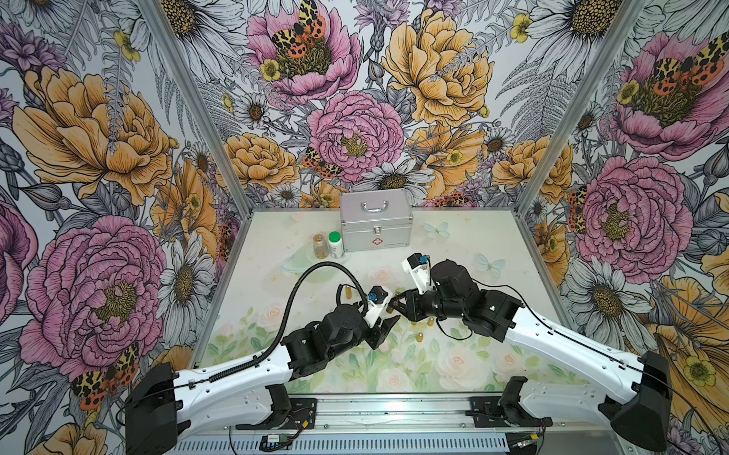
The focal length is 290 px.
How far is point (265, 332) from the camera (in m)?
0.896
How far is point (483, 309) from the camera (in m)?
0.531
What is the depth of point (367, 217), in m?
1.016
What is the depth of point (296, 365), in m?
0.529
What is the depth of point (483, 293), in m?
0.587
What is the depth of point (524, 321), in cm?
50.0
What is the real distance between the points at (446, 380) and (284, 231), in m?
0.788
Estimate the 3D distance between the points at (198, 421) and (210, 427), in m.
0.039
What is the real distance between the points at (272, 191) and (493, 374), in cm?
103.2
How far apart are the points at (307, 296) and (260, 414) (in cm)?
41.4
